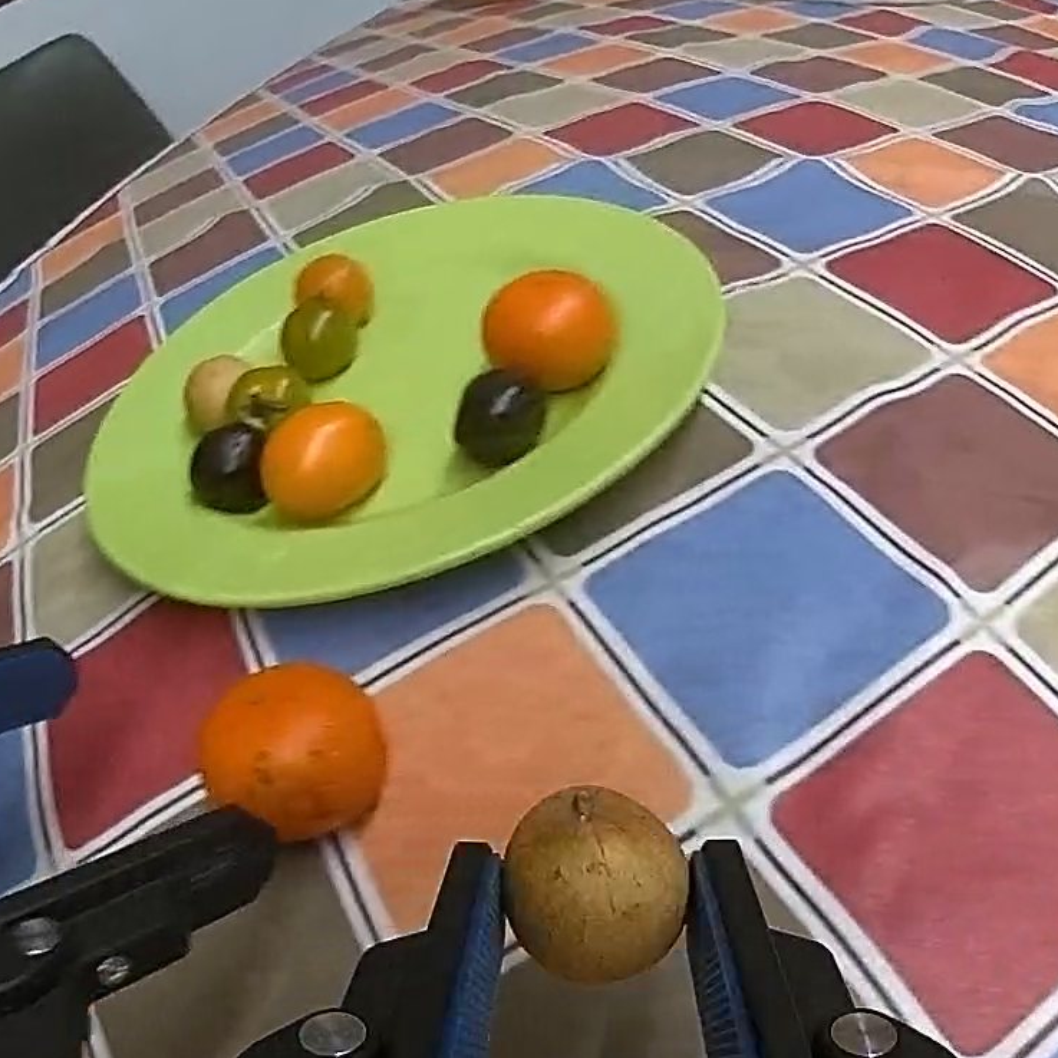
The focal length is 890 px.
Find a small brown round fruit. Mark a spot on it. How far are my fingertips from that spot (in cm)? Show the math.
Where the fingertips would meet: pixel (602, 874), depth ~ 12.9 cm
Small brown round fruit: pixel (597, 883), depth ~ 10.7 cm
Forward = object depth - fingertip depth = 10.7 - 12.9 = -2.2 cm
Right of the fingertips ~ -0.1 cm
Down from the fingertips ~ -0.5 cm
Straight-line distance = sqrt(forward**2 + right**2 + down**2) = sqrt((-2.2)**2 + (-0.1)**2 + (-0.5)**2) = 2.3 cm
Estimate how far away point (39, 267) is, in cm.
49.4
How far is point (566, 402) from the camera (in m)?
0.254
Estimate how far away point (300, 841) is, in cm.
18.5
